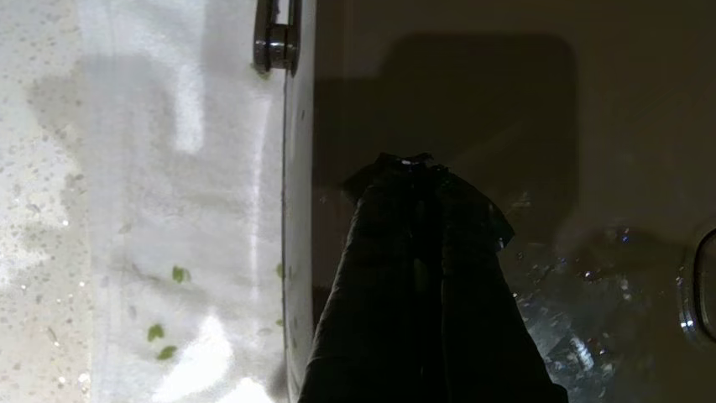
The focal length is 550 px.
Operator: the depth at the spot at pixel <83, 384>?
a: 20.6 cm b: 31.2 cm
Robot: b
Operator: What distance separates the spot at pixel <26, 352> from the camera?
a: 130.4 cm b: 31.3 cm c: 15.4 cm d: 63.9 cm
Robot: b
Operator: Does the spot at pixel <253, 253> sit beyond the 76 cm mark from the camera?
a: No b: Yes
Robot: a
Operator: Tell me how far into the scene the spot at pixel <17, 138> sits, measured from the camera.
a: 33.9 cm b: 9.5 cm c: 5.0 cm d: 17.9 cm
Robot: a
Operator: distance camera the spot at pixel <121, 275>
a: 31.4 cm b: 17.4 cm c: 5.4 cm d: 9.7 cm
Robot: a
